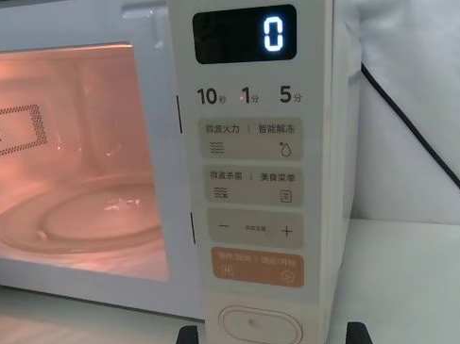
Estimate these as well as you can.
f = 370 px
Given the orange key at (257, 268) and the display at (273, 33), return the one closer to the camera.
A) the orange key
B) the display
B
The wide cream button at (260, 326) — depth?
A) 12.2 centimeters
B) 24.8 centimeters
B
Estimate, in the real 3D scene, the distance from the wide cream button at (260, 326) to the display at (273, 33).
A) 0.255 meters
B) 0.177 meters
B
